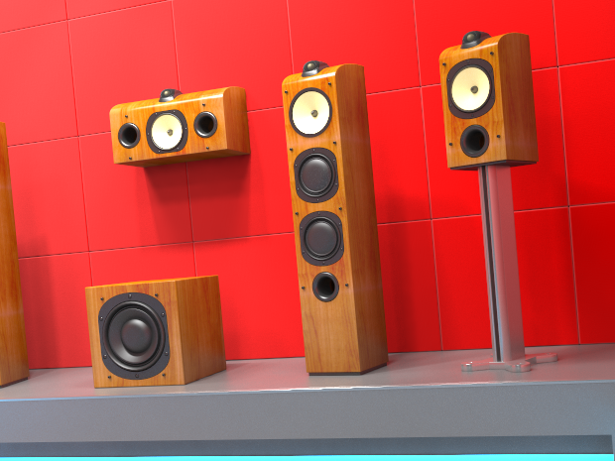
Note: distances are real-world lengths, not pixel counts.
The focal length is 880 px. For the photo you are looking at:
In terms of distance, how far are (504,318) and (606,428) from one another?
0.49 metres

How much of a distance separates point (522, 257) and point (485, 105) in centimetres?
74

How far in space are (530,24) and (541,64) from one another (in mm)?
152

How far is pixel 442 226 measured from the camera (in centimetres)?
331

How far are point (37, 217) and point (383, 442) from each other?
1.96 meters

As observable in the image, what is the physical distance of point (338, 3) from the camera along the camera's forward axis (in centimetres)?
344

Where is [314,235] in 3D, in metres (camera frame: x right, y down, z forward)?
(0.02, 0.02, 2.91)

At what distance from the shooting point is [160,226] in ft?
12.1

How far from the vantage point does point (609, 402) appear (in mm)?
2365

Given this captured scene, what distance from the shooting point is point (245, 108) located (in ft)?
11.6

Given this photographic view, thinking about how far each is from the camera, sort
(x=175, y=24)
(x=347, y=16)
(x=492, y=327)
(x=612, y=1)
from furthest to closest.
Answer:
(x=175, y=24)
(x=347, y=16)
(x=612, y=1)
(x=492, y=327)

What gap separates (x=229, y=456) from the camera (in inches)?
116

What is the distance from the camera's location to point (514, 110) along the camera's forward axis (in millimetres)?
2723

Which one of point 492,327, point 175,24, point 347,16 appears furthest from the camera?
point 175,24

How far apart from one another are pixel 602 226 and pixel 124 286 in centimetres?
170

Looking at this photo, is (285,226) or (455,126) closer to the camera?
(455,126)

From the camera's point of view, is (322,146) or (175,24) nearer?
(322,146)

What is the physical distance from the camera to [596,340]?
313 cm

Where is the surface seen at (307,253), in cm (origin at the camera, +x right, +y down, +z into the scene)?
(0, 8, 294)

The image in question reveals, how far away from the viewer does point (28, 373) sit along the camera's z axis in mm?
3545

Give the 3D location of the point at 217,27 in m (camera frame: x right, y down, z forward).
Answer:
(-0.36, -0.82, 3.61)

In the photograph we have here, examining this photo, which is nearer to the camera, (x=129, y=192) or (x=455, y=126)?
(x=455, y=126)

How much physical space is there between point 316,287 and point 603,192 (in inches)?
42.7
